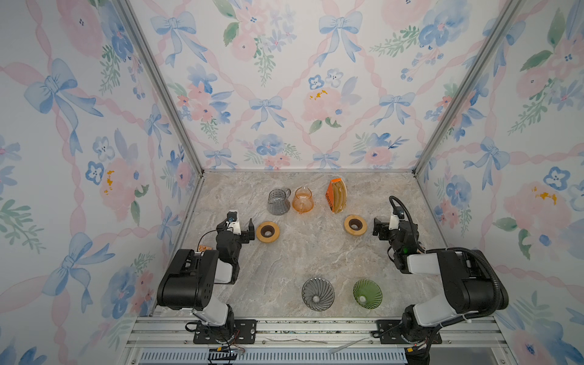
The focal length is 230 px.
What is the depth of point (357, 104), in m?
1.002
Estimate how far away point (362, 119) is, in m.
1.058
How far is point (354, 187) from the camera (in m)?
1.179
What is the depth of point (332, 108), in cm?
102.0
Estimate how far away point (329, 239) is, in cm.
98.4
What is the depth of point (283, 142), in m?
1.159
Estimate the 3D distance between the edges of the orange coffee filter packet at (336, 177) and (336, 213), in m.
0.168
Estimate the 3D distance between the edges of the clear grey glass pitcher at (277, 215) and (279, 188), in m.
0.126
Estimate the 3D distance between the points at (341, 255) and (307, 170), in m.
0.537
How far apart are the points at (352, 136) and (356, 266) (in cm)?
61.8
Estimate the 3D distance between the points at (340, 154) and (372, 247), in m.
0.514
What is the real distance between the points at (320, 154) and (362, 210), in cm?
36.8
